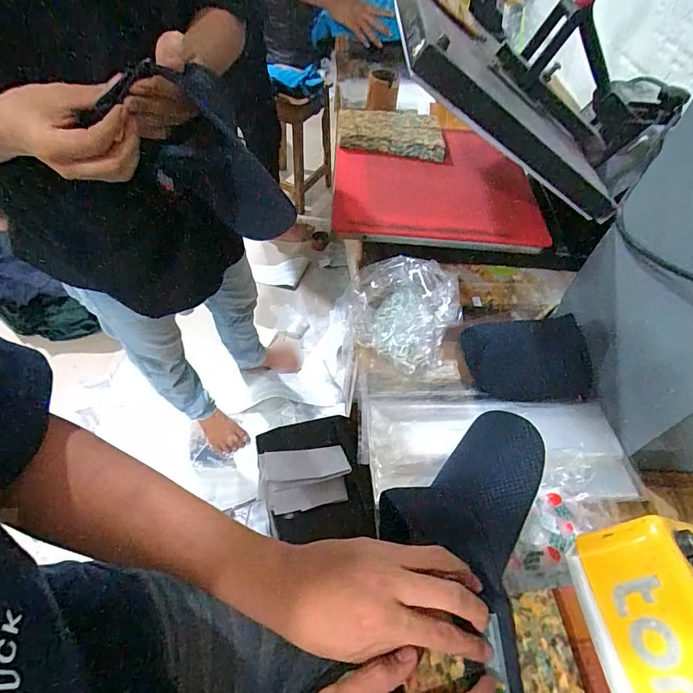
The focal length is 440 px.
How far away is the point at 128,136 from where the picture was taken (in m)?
0.429

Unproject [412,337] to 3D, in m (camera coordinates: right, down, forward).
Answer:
(0.101, -0.013, 0.664)

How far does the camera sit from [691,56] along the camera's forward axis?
2.468 ft

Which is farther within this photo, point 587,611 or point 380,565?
point 380,565

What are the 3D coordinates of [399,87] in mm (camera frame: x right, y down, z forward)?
(136, -662, 1117)

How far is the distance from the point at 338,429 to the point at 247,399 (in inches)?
24.06

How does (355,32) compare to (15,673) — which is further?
(355,32)

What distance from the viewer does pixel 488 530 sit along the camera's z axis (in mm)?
406

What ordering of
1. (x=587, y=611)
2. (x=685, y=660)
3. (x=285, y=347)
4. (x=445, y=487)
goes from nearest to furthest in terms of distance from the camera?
(x=685, y=660)
(x=587, y=611)
(x=445, y=487)
(x=285, y=347)

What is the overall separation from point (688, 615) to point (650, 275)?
0.541 meters

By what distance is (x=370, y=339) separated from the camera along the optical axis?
67.2 centimetres

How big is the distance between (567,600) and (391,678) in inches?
7.36

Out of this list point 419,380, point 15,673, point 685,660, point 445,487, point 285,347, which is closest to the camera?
point 685,660

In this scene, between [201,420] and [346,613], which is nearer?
[346,613]

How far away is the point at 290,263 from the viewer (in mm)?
1826

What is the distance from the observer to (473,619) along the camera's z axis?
0.328 meters

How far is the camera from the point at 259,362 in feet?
4.910

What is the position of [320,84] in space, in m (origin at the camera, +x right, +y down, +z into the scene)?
(-0.098, -0.978, 1.627)

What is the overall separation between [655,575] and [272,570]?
0.273 m

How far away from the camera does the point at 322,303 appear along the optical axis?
1741 mm

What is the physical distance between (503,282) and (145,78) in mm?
646

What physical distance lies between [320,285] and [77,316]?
34.32 inches

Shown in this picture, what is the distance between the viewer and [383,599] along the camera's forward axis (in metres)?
0.316
